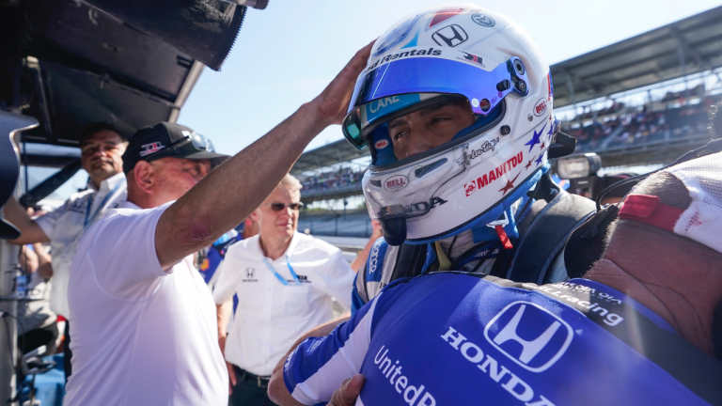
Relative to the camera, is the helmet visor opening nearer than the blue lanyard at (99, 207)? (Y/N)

Y

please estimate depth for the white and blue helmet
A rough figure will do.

Estimated at 0.56 m.

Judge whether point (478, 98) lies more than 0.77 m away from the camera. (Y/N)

N

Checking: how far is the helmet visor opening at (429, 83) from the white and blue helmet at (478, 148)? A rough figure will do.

It comes to 0.10 m.

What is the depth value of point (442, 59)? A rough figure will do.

Approximately 0.56 m.

